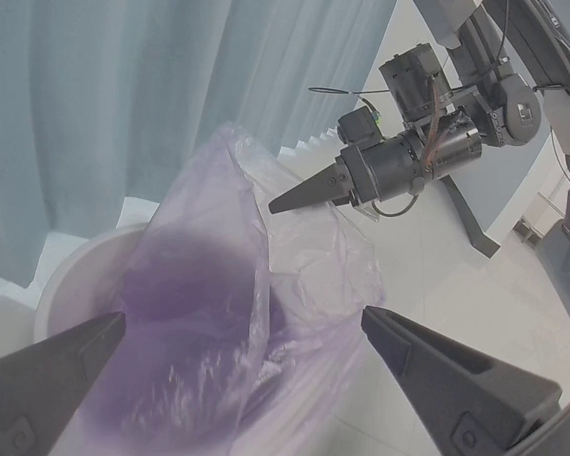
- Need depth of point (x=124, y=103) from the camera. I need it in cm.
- Maybe 35.3cm.
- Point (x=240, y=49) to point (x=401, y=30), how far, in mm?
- I get 1843mm.
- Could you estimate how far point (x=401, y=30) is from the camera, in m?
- Roughly 1.553m.
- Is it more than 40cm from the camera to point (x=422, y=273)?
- Yes.
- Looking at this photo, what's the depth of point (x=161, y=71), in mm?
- 366mm or so.
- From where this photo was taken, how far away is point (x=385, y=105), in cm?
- The camera is 186.2cm from point (x=385, y=105).
